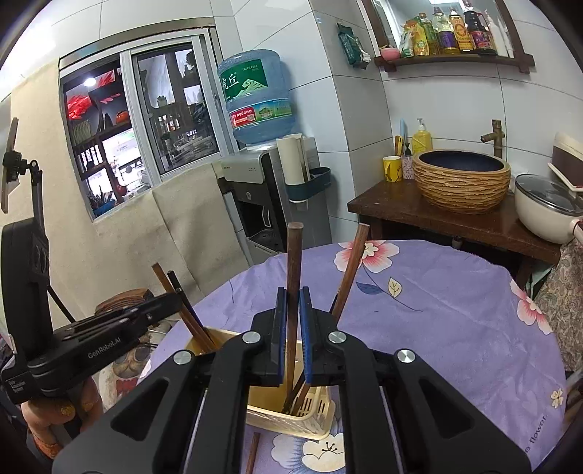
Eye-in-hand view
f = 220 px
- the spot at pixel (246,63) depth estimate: 63cm
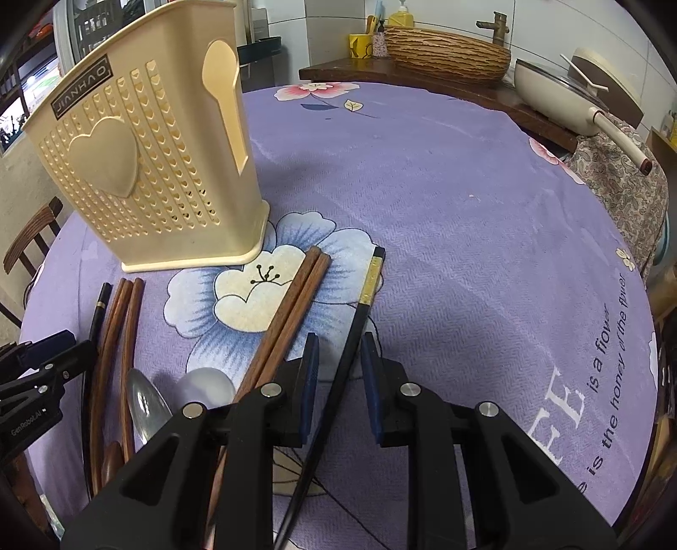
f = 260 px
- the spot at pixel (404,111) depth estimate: 31cm
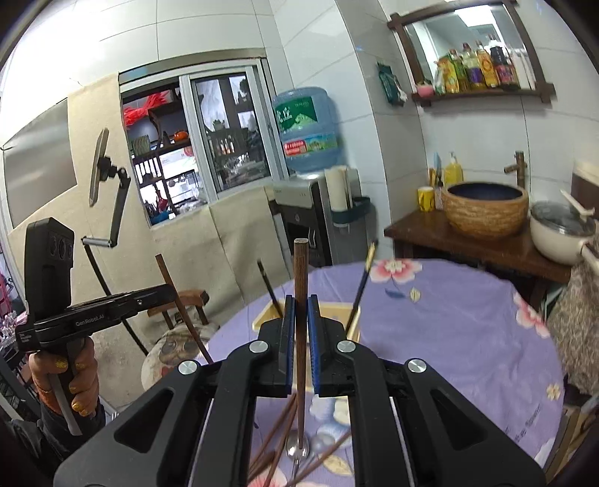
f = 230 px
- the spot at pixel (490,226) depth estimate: 56cm
